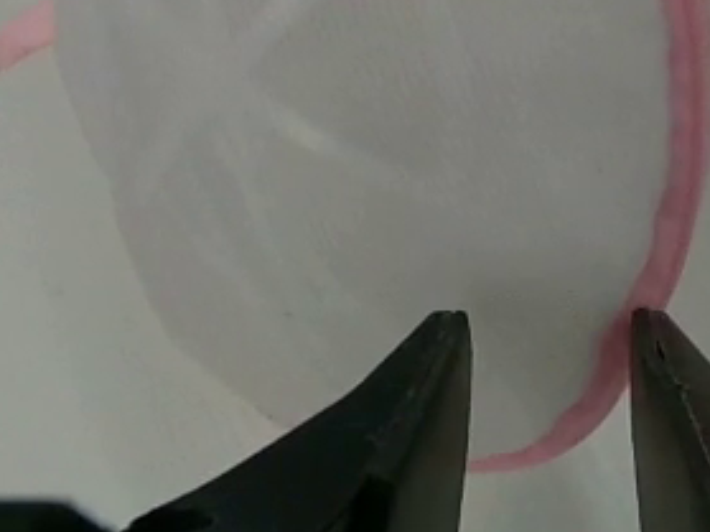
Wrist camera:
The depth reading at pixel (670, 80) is 20.0 cm.
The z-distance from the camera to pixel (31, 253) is 25.1 cm.
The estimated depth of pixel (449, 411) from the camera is 11.9 cm.
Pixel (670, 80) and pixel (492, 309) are 6.1 cm apart.
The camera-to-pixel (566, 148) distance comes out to 20.7 cm.
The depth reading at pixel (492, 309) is 21.1 cm.
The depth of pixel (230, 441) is 23.3 cm.
